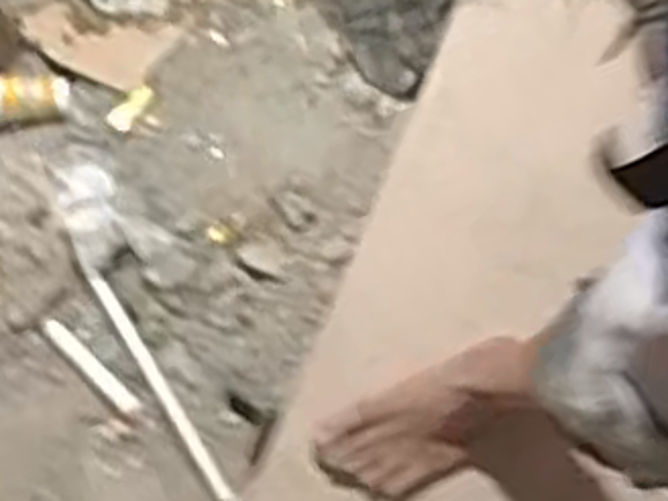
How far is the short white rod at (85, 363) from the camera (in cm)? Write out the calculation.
Edge pixels: (43, 320), (140, 418)
Actual size ≈ 15.4 cm
Size in pixels = √((140 − 43)² + (418 − 320)²) = 138 px
Focal length ≈ 1300 px
Depth = focal length × actual size ÷ size in pixels = 1300 × 15.4 ÷ 138 = 145.1 cm
